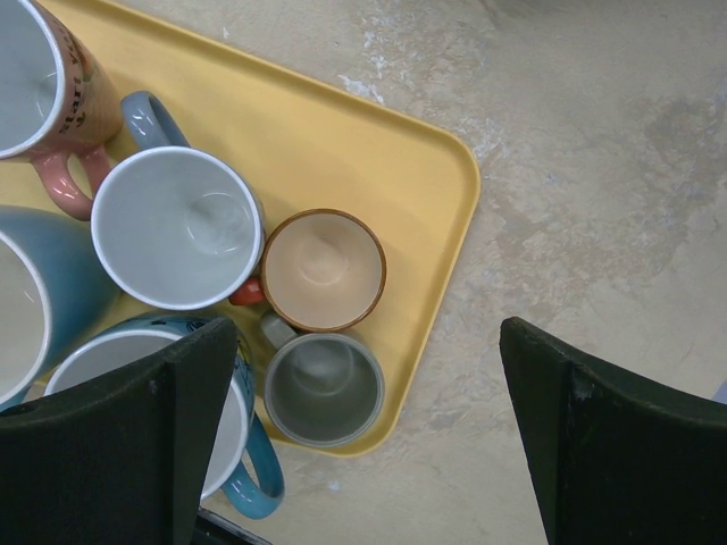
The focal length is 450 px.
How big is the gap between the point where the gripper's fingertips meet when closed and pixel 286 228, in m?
0.097

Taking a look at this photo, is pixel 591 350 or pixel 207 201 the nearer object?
pixel 207 201

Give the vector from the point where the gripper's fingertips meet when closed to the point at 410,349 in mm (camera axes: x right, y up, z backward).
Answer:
(28, -32, -150)

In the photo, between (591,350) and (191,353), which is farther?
(591,350)

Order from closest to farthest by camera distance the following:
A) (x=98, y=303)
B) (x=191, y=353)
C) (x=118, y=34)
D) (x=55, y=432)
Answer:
(x=55, y=432) → (x=191, y=353) → (x=98, y=303) → (x=118, y=34)

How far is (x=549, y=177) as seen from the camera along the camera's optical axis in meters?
0.297

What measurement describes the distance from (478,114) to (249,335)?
0.202 m

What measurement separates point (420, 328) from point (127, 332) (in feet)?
0.582

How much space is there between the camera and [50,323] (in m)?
0.170

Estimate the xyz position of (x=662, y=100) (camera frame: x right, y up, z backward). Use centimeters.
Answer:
(19.7, 12.0, -29.8)

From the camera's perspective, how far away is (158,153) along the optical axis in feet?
0.589

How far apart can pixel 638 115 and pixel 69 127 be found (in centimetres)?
33.0

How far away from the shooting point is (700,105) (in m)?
0.301

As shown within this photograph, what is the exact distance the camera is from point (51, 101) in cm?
24.2

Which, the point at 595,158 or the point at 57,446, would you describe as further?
the point at 595,158

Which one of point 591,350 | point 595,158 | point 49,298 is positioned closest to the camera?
point 49,298

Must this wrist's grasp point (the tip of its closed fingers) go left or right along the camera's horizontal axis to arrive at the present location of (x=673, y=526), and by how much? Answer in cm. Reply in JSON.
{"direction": "right", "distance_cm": 4.9}

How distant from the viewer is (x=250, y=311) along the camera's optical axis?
0.904ft

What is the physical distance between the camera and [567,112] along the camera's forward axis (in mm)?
291

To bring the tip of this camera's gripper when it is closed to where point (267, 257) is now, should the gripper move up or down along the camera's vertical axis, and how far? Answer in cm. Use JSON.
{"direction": "up", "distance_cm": 2.6}

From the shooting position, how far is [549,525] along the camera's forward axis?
4.37 inches

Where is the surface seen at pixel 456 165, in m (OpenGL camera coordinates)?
(0.054, 0.072, -0.283)

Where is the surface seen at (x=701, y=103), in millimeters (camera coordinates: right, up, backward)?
(226, 120, -302)

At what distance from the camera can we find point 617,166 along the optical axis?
30.1 cm

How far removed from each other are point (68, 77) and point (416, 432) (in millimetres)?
281

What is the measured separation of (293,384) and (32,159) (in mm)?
177

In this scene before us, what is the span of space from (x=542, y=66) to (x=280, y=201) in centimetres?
18.8
